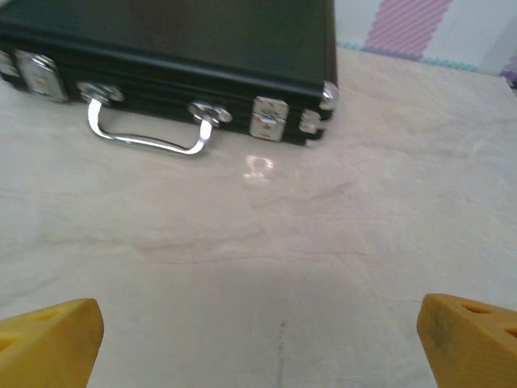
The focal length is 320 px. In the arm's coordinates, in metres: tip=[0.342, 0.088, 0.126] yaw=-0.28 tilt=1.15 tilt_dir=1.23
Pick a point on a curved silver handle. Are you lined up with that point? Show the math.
Curved silver handle: pixel (145, 139)
Spot straight below the gripper: (232, 382)
Offset right in the picture ≈ -0.083 m
Offset up in the picture ≈ 0.176 m
Picture right, in the arm's axes = (cos(yaw), sin(yaw)) = (cos(-0.28), sin(-0.28)) = (0.961, -0.276)
Picture up, in the arm's axes = (-sin(yaw), cos(yaw)) = (0.276, 0.961)
Move = offset right × picture right + offset up × picture up = -0.083 × (0.961, -0.276) + 0.176 × (0.276, 0.961) = (-0.031, 0.192) m
Goal = tip + move = (0.342, 0.088) + (-0.031, 0.192) = (0.311, 0.280) m
Length of the move = √((-0.031)² + 0.192²) = 0.194 m
Lined up (within 0.02 m)? 0.194 ≥ 0.02, so no
